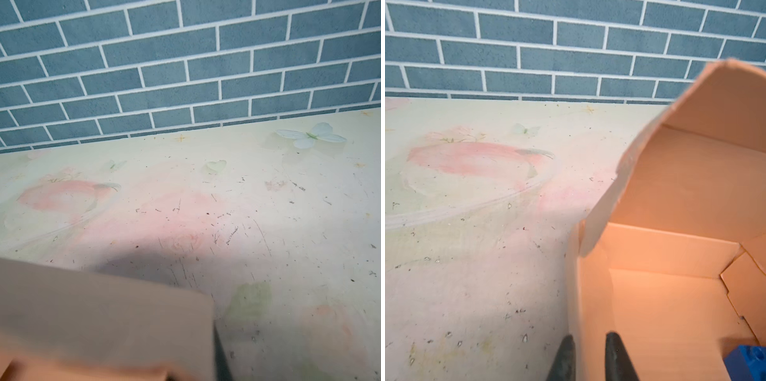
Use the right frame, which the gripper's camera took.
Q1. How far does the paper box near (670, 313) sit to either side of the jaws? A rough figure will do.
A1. 7 centimeters to the right

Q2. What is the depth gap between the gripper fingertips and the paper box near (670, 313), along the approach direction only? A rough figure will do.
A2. ~9 centimeters

